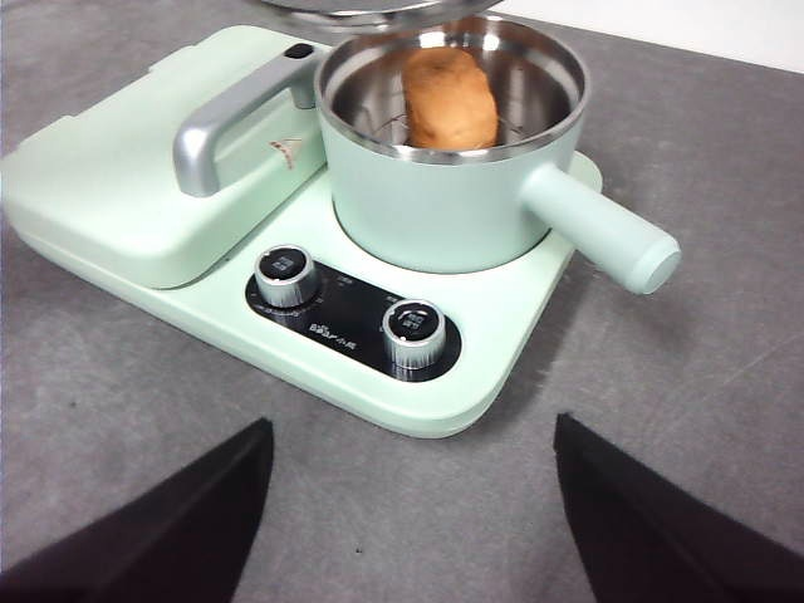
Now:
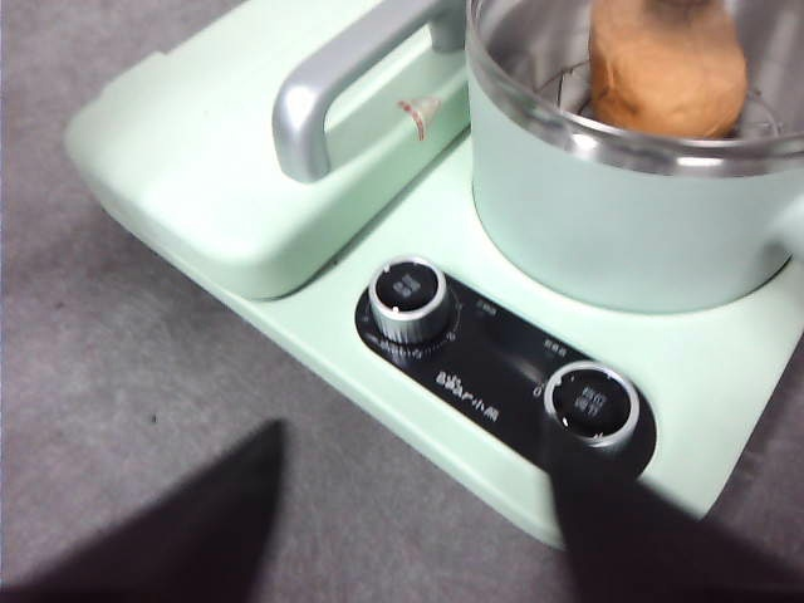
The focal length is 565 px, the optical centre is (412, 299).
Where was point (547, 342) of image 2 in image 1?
[388, 297]
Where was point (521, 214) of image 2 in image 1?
[362, 208]
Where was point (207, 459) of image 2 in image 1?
[124, 428]
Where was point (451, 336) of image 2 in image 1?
[320, 300]
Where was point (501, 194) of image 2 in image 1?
[348, 196]
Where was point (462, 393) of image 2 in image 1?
[329, 335]
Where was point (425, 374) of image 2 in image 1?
[301, 326]
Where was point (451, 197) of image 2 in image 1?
[316, 210]
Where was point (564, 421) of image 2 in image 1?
[396, 336]
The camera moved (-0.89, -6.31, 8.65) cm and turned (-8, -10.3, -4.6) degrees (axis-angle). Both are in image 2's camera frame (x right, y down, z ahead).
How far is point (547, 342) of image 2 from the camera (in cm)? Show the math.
Same point in image 1: (388, 297)
Lens distortion: small
With the camera's turn undone = (388, 297) rotated by (8, 10.3, 4.6) degrees = (494, 219)
Shift in y = 219 - 342 = -123 px
Pixels from centre = 219 - 299 = -80 px
Depth = (focal length · move down - pixels from centre · move ahead) / shift = (565 · (-6.31) - (-80) · 8.65) / (-123) = (-3565.15 - (-692)) / (-123) = -2873.15 / (-123) = 23.4 cm
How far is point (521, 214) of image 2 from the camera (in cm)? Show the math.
Same point in image 1: (362, 208)
Lens distortion: small
With the camera's turn undone = (362, 208) rotated by (8, 10.3, 4.6) degrees = (475, 125)
Shift in y = 125 - 214 = -89 px
Pixels from centre = 125 - 299 = -174 px
Depth = (focal length · move down - pixels from centre · move ahead) / shift = (565 · (-6.31) - (-174) · 8.65) / (-89) = (-3565.15 - (-1505.1)) / (-89) = -2060.05 / (-89) = 23.1 cm
